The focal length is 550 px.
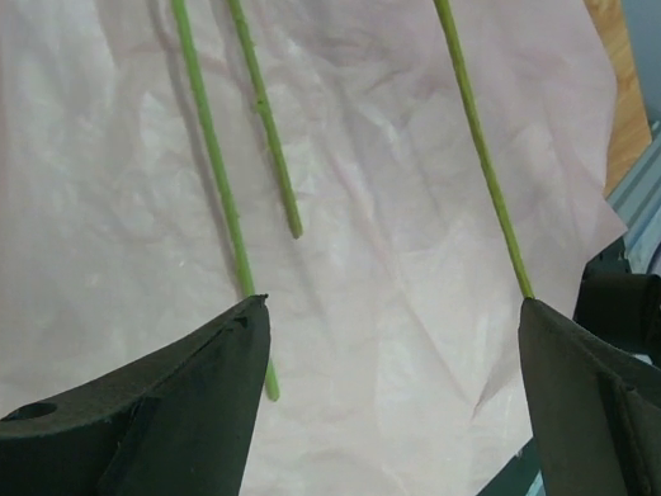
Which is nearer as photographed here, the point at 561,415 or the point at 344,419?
the point at 561,415

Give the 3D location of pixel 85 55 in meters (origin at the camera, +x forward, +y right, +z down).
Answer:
(0.203, -0.085, -0.068)

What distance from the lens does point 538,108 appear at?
0.360m

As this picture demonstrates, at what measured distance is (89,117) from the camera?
0.679 ft

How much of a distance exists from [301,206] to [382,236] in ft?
0.181

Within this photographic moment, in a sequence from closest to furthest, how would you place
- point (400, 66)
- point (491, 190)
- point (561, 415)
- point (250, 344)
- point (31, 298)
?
point (561, 415), point (250, 344), point (31, 298), point (400, 66), point (491, 190)

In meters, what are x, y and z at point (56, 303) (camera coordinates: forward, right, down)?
(0.204, -0.095, 0.020)

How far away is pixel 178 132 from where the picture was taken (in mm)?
231

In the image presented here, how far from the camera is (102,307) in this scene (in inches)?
8.42

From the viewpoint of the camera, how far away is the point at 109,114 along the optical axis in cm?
21.1

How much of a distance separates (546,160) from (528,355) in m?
0.257

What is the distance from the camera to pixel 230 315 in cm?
12.9

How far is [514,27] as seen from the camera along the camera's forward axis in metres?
0.364

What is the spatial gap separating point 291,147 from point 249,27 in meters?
0.056

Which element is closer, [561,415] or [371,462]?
[561,415]

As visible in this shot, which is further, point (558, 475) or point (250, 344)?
point (250, 344)

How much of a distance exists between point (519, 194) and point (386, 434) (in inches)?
6.76

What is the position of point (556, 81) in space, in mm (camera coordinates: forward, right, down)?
(379, 164, -121)

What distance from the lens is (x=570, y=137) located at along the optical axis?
37.6cm

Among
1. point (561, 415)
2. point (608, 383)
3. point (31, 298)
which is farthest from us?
point (31, 298)

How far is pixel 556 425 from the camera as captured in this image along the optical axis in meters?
0.109

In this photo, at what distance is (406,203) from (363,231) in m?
0.036

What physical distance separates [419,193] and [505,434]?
0.160m
